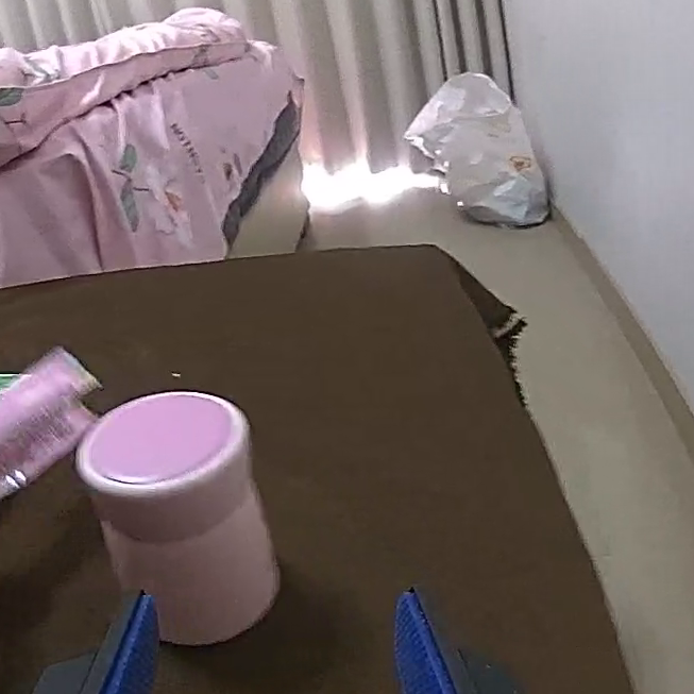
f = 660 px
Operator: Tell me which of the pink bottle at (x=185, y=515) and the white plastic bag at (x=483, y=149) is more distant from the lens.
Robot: The white plastic bag.
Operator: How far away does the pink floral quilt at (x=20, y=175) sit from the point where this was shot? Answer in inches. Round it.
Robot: 21 inches.
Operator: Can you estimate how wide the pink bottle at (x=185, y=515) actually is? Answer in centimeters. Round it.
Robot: 5 centimeters.
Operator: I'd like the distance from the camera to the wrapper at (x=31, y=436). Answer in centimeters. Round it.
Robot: 25 centimeters.
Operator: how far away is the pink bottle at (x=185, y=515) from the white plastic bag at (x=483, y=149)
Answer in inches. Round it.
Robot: 69 inches.
